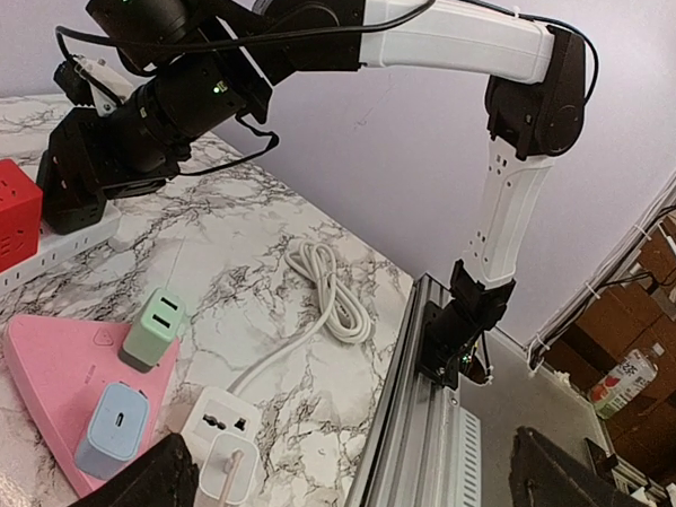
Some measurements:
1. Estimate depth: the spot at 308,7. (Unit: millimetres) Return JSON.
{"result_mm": 194}
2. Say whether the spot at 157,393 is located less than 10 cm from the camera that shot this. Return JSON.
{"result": false}
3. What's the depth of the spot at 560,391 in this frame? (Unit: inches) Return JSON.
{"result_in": 27.0}
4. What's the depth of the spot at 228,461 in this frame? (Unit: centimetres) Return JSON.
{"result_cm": 17.8}
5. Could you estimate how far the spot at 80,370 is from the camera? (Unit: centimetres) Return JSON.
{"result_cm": 19.6}
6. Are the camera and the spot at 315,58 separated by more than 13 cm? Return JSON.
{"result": true}
